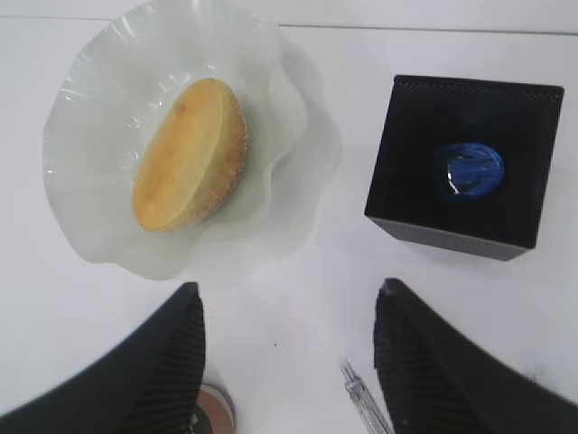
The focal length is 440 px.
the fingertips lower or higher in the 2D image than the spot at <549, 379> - Higher.
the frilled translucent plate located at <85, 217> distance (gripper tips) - 27 centimeters.
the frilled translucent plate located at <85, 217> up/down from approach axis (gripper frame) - Down: 8 centimeters.
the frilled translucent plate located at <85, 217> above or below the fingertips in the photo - Above.
